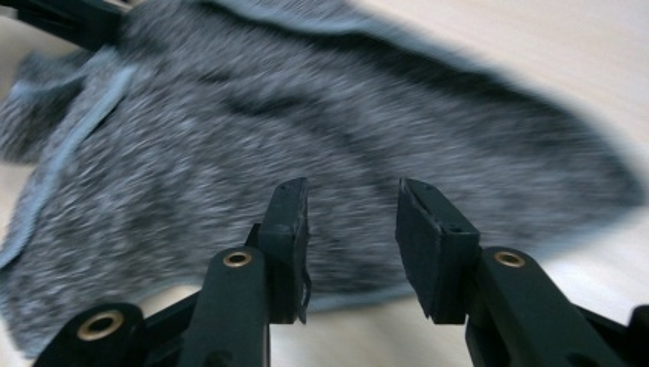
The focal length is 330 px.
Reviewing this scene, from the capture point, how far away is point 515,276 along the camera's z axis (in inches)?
2.47

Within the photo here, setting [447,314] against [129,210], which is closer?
[447,314]

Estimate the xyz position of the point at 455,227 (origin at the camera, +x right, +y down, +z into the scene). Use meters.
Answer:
(0.029, 0.010, 0.073)

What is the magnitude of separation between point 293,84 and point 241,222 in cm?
8.3

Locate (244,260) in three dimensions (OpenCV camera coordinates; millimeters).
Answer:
(-17, 16, 70)

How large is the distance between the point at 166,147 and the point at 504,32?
195 millimetres

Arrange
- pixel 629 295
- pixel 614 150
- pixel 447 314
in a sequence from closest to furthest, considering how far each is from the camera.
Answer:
1. pixel 447 314
2. pixel 629 295
3. pixel 614 150

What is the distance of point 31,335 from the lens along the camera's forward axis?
11.5cm

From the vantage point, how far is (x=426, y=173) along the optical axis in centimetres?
14.6

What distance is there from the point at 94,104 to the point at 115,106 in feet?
0.040

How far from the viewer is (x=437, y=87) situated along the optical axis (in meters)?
0.172

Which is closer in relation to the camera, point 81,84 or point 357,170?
point 357,170

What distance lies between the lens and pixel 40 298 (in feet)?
0.397

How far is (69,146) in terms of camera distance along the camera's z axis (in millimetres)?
170

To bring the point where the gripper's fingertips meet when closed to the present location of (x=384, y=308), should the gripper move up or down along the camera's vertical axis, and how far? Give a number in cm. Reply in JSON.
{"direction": "down", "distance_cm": 4.1}

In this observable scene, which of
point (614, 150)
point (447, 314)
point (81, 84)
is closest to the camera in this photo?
point (447, 314)

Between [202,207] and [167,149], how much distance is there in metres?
0.043

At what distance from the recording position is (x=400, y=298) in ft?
0.418

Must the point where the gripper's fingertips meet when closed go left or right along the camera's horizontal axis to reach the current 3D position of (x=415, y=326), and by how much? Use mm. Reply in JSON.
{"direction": "right", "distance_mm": 25}

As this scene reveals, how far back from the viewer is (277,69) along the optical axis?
0.184 metres

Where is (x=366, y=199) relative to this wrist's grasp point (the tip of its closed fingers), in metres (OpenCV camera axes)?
(0.008, 0.000, 0.021)

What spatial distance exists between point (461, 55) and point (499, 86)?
28 mm

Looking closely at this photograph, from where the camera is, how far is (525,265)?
66 mm

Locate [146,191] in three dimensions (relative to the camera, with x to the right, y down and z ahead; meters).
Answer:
(-0.078, 0.004, 0.146)

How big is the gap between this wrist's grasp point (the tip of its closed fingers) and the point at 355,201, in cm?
2.2

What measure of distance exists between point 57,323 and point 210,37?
0.163 metres
